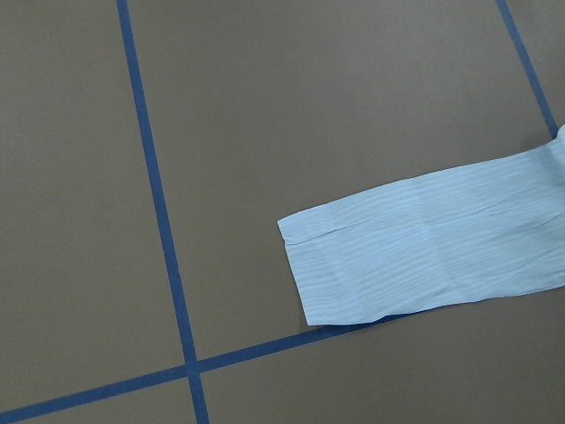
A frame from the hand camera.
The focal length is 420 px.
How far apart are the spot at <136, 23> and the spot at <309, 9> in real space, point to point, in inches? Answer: about 6.9 inches
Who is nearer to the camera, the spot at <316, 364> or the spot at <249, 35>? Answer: the spot at <316, 364>
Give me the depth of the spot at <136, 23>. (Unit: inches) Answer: about 16.5 inches
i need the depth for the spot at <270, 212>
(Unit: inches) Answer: about 15.3 inches
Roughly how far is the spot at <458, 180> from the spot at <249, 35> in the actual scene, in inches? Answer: about 9.9 inches
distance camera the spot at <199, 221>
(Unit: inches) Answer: about 15.0 inches
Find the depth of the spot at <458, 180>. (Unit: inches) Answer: about 16.0 inches
